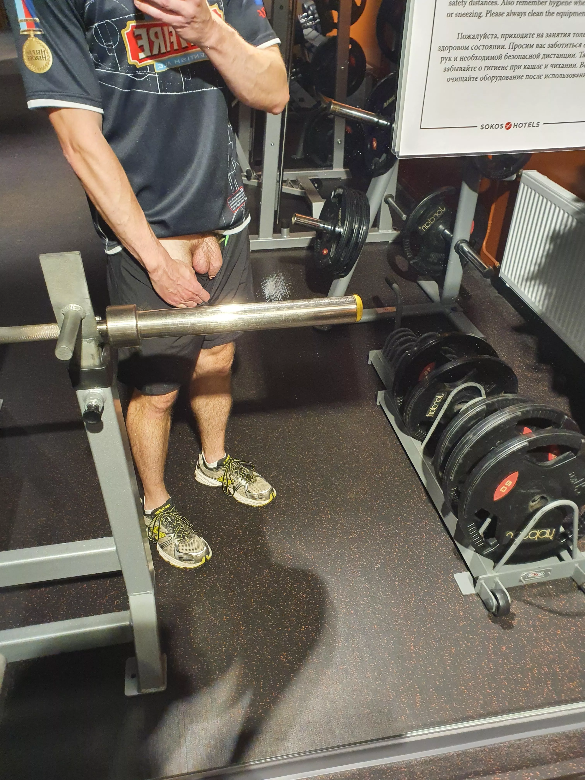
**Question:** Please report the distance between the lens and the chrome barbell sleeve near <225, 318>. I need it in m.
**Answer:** 1.53m

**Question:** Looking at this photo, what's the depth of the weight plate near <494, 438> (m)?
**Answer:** 2.19m

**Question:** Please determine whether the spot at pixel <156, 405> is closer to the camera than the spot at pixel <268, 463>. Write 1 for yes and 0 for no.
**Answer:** 1

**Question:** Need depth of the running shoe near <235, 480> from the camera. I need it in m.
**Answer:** 2.51m

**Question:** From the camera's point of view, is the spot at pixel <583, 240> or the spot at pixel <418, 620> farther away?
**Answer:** the spot at pixel <583, 240>

